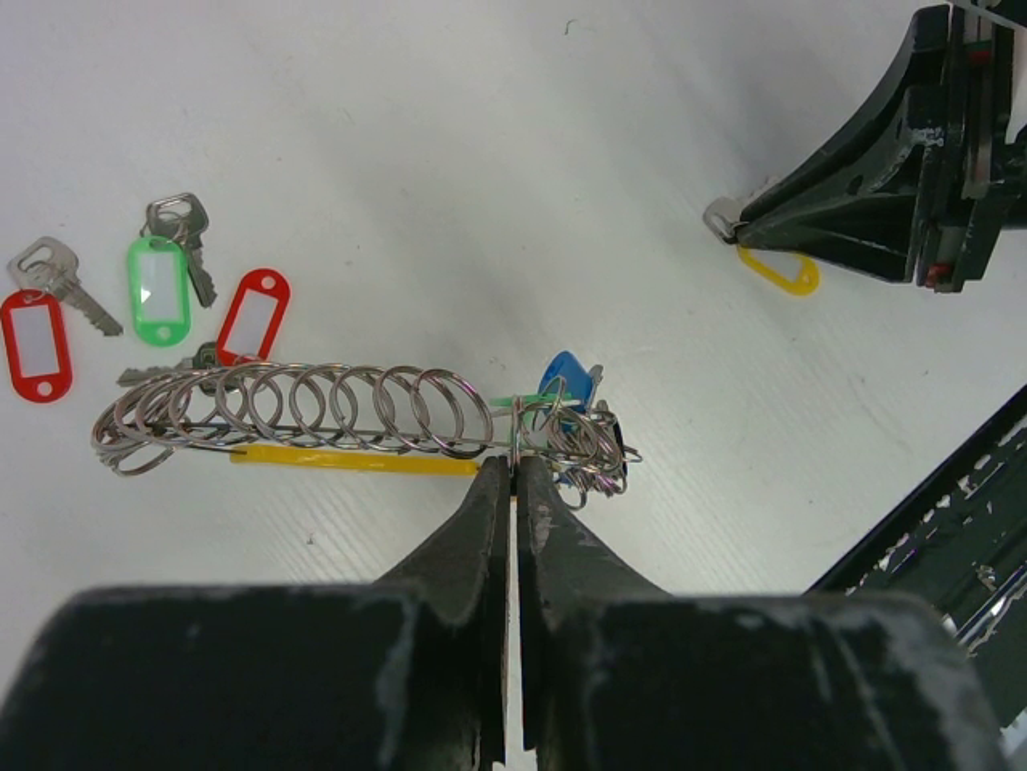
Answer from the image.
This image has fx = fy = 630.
Question: How long is the green tag at pixel (x=158, y=269), measured along its longest visible side? Roughly is fine. Reply in plain English.
Answer: 2 inches end to end.

Question: quick check: the yellow tag at pixel (x=793, y=272) or the silver key at pixel (x=48, y=265) closer to cam? Reply in plain English.
Answer: The silver key is nearer.

